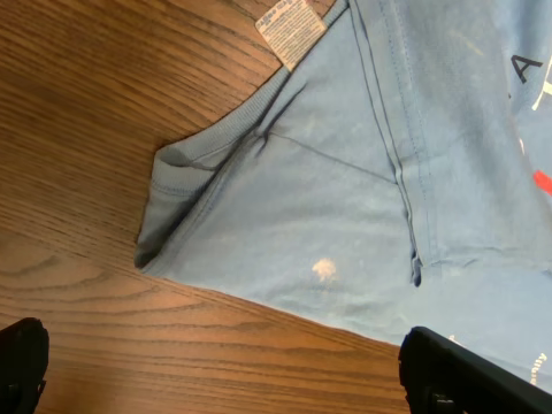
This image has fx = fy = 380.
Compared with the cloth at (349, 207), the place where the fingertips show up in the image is lower.
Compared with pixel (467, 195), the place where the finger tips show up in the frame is lower.
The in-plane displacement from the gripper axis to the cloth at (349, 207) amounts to 7.2 centimetres to the right and 2.4 centimetres down.
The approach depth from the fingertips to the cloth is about 12.6 centimetres.
